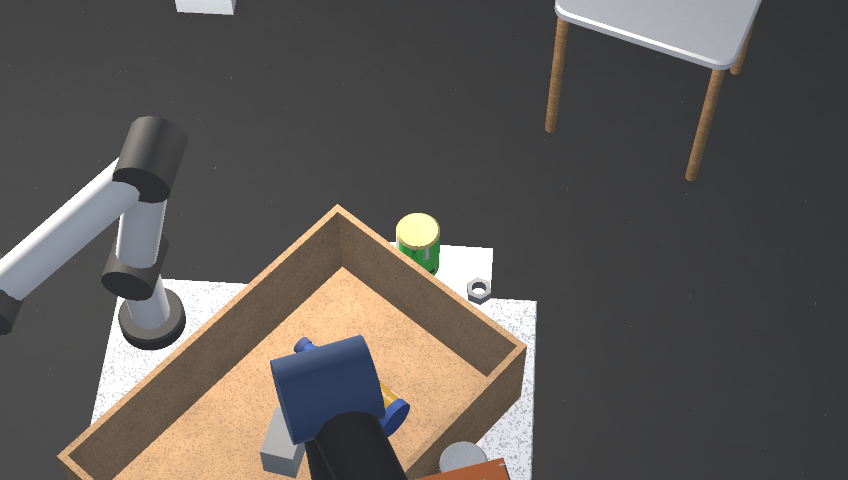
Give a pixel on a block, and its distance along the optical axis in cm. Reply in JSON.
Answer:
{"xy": [280, 448], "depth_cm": 225.1}

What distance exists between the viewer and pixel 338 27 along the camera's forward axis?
3959mm

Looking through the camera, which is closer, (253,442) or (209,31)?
(253,442)

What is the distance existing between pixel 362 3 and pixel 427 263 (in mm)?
1707

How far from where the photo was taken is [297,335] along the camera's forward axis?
8.009ft

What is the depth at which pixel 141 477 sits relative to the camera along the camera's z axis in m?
2.30

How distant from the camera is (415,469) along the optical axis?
2.16 metres

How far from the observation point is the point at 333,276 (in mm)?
2505

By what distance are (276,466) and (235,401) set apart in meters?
0.15

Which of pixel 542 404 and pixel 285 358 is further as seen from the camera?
pixel 542 404

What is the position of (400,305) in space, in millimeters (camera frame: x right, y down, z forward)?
(-39, 110, 2451)

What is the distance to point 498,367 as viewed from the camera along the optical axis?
2.22 m

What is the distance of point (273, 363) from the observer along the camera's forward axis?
146.0 centimetres

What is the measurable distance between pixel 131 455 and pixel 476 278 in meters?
0.64

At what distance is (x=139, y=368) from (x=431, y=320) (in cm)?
48.9

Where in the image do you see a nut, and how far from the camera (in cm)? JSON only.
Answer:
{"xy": [478, 297], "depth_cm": 246.2}

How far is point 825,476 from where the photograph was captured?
3236 millimetres

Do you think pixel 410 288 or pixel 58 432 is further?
pixel 58 432

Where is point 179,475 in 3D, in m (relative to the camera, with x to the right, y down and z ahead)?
(-0.386, 0.372, 2.301)
